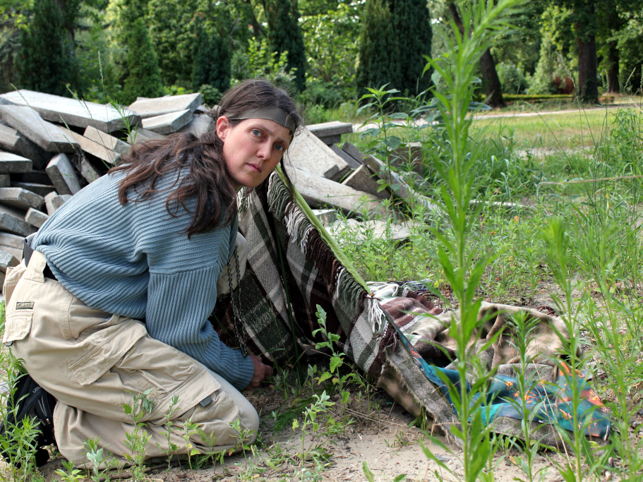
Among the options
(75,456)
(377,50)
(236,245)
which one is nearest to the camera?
(75,456)

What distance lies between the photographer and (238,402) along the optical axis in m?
2.16

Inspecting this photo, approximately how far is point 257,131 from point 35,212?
2.96 m

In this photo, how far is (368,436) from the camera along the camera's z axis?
7.27 ft

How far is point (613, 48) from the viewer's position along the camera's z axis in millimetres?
29485

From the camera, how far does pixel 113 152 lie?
4751mm

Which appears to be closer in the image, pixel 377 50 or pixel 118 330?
pixel 118 330

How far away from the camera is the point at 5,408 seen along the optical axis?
210cm

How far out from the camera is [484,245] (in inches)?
133

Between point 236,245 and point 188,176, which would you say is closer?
point 188,176

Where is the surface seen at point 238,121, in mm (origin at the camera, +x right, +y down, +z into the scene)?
(-363, -523, 2328)

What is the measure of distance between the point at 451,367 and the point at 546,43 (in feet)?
122

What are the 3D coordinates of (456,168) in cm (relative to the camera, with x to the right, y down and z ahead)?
(25, -13, 98)

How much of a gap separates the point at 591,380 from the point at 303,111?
1773 mm

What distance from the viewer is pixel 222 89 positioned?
48.7ft

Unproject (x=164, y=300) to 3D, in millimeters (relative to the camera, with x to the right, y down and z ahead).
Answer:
(-596, 228, 2024)

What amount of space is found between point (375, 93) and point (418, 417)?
8.23ft

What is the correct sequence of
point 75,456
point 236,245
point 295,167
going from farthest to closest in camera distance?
point 295,167
point 236,245
point 75,456

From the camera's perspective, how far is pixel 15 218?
4.32 m

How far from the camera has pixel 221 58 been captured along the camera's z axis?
14.8 meters

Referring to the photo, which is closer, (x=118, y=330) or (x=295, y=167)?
(x=118, y=330)

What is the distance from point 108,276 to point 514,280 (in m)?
2.37

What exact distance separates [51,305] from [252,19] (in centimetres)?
2521
